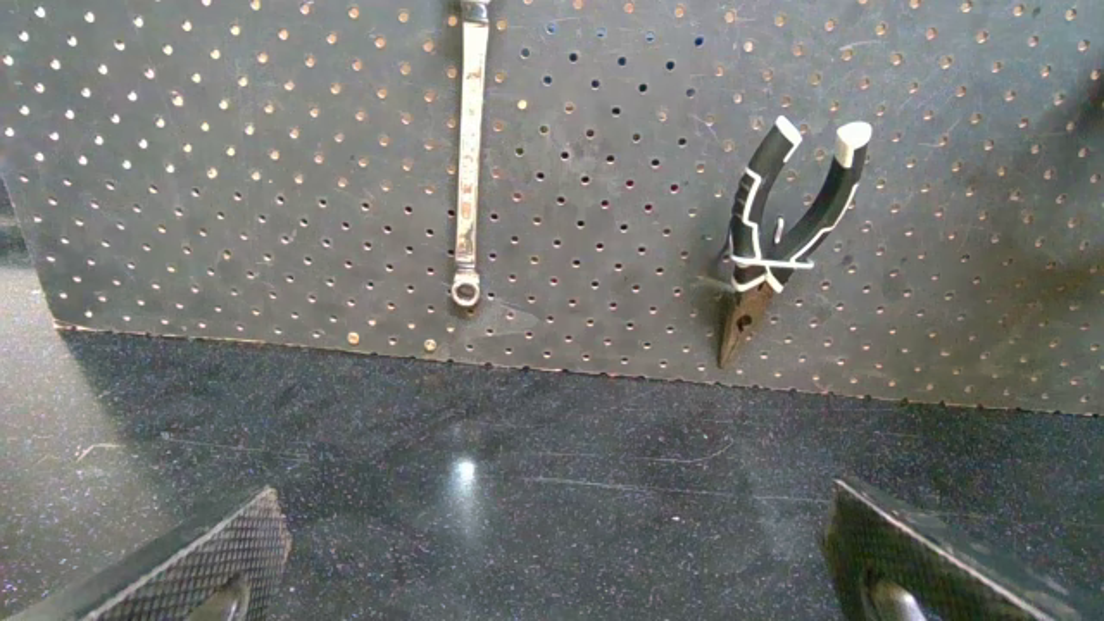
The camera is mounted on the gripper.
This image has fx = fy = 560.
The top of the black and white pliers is 7.0 inches above the counter.
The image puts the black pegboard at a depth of 13.1 inches.
